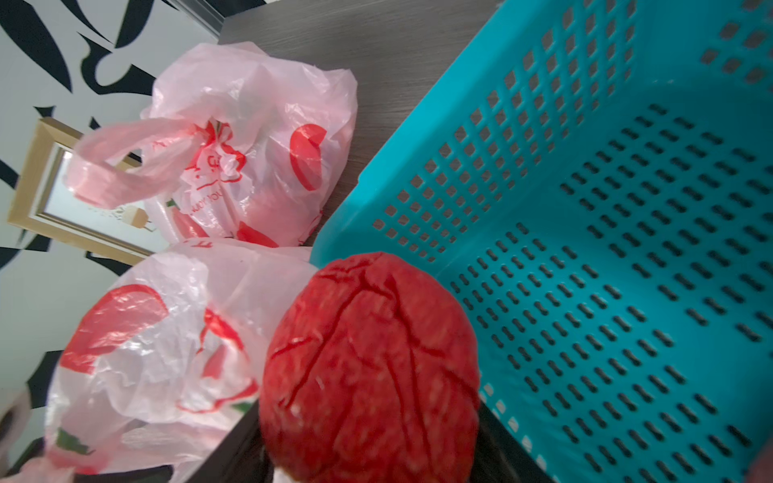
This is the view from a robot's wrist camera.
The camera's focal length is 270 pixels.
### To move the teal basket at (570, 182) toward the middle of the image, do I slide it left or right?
Left

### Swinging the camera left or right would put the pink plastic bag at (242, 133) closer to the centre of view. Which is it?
Left

